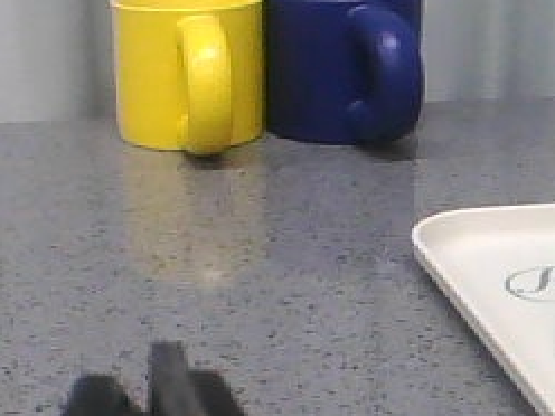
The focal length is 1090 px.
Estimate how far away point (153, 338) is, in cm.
38.6
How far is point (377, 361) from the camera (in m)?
0.363
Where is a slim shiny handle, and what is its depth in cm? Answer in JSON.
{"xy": [202, 39], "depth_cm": 57.4}
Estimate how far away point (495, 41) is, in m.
0.693
